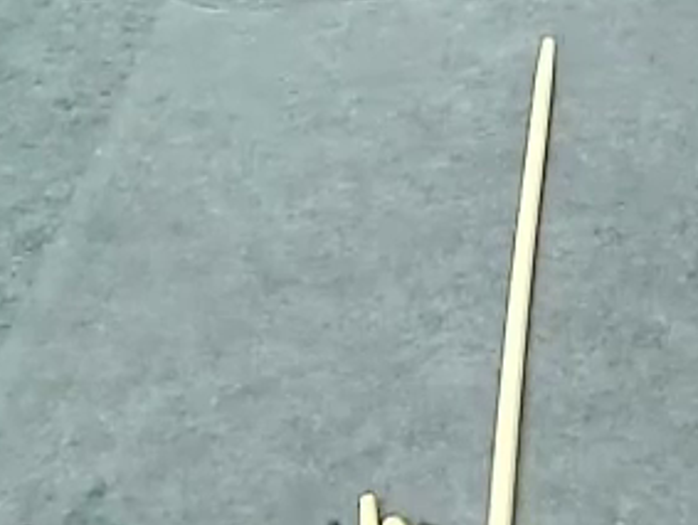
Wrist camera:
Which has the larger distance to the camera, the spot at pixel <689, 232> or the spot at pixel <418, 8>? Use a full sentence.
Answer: In terms of distance to the camera, between the spot at pixel <689, 232> and the spot at pixel <418, 8> the larger belongs to the spot at pixel <418, 8>.
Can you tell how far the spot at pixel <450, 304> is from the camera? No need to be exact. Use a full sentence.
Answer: The range from the camera to the spot at pixel <450, 304> is 30 cm.
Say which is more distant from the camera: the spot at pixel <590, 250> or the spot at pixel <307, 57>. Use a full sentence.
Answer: For the spot at pixel <590, 250> versus the spot at pixel <307, 57>, the deeper object is the spot at pixel <307, 57>.
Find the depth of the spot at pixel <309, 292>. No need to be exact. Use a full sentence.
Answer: Judging by eye, the spot at pixel <309, 292> is 32 cm from the camera.
